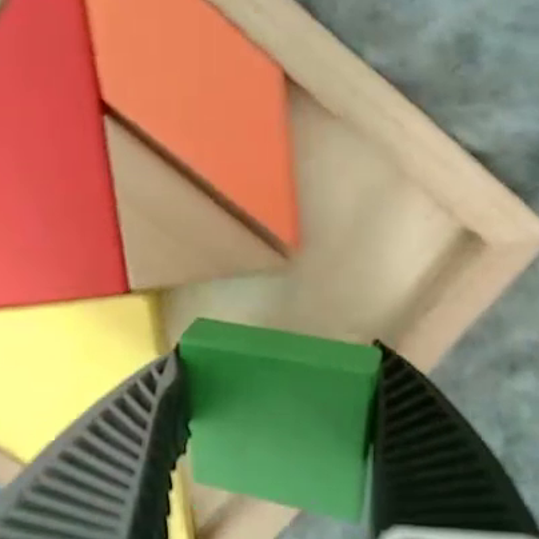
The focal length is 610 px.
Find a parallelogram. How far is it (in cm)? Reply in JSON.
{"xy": [195, 91], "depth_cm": 11.0}
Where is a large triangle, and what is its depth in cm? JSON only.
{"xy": [3, 198], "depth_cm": 11.4}
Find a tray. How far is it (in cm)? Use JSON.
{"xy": [468, 226], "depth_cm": 11.4}
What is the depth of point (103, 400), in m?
0.100
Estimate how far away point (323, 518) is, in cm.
13.8
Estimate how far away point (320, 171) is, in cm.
11.6
